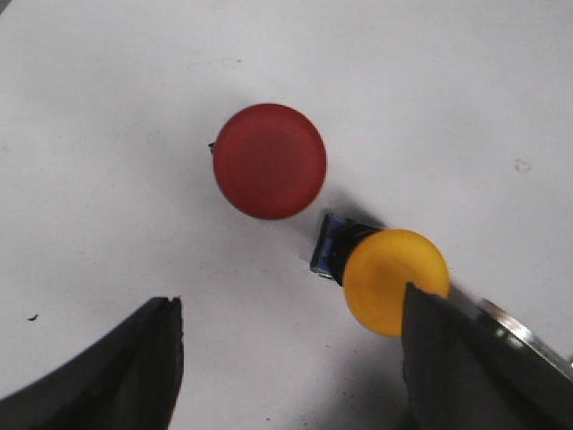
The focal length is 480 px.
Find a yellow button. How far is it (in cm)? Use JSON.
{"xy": [393, 257], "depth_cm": 17.1}
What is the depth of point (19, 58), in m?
0.217
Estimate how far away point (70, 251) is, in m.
0.229
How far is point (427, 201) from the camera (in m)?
0.250
